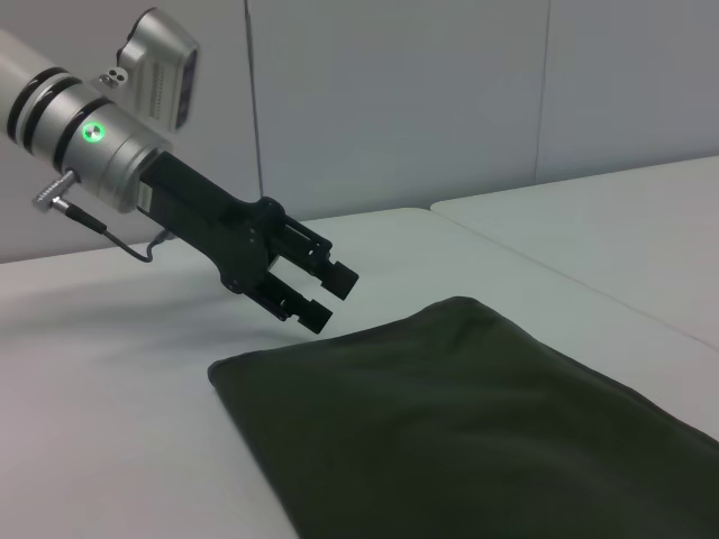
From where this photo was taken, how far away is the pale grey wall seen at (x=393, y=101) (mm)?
From the viewpoint of this photo, the pale grey wall seen at (x=393, y=101) is 819 millimetres away.
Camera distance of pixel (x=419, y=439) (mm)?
The depth of pixel (x=419, y=439) is 379 millimetres.
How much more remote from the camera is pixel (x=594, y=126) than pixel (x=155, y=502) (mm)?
The front-to-back separation from pixel (x=155, y=502) back to pixel (x=594, y=126) is 607 millimetres.
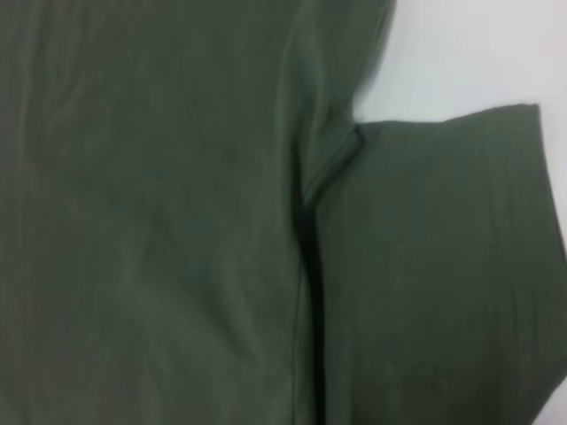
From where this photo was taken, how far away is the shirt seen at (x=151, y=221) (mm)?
From the viewpoint of this photo, the shirt seen at (x=151, y=221) is 283 millimetres away.
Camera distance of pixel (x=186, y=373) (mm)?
The depth of pixel (x=186, y=373) is 247 millimetres.
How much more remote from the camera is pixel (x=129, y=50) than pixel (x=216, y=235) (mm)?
The front-to-back separation from pixel (x=216, y=235) back to pixel (x=129, y=50) is 69 millimetres.
